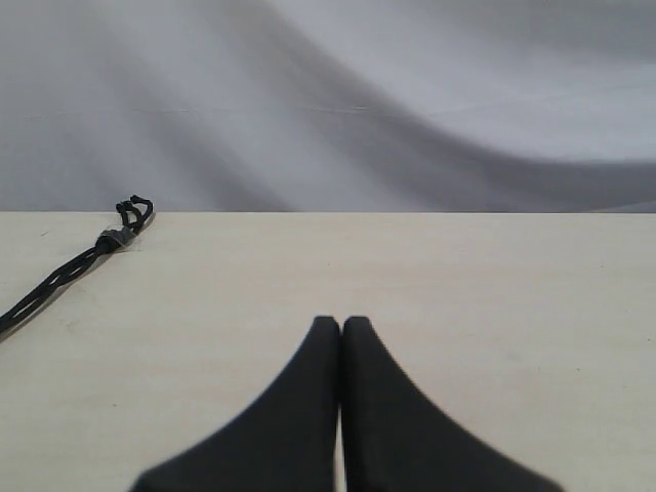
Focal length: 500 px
The depth of point (571, 195) is 944 millimetres.
The estimated distance from point (382, 341) to point (571, 195) is 652 millimetres.
Point (219, 294) and point (432, 151) differ in depth, and the closer of them is point (219, 294).
Between point (244, 315) and point (614, 450), the nearer to the camera turns out to be point (614, 450).
